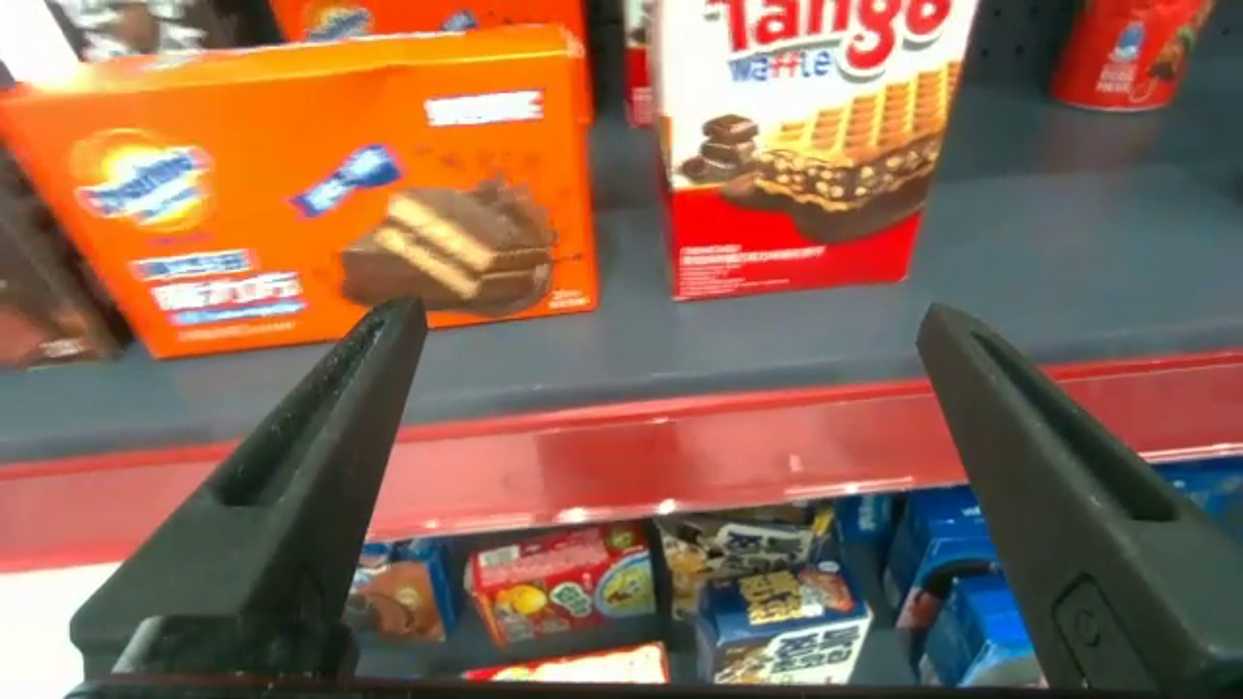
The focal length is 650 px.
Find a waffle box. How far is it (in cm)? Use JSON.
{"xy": [805, 84], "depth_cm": 20.8}
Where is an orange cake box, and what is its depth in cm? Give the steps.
Position in the image: (282, 185)
Endpoints: (59, 216), (584, 161)
Size in pixels = sqrt((584 - 59)^2 + (216 - 161)^2) = 528 px
Real size: about 17.1 cm
Depth = focal length * real size / size in pixels = 650 * 17.1 / 528 = 21.1 cm
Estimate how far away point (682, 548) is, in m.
0.495
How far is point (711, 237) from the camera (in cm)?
24.1
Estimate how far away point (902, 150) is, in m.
0.228
